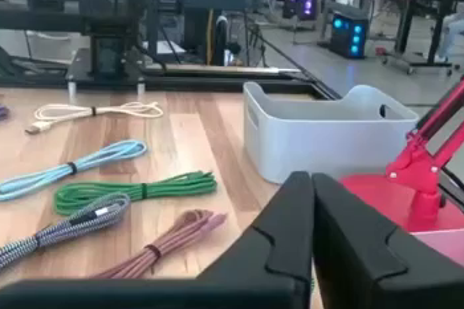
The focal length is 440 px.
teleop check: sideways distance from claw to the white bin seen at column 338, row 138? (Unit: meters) 0.064 m to the right
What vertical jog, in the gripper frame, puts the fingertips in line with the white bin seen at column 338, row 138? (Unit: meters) 0.133 m down
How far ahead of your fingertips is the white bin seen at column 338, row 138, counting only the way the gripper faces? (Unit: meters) 0.340 m
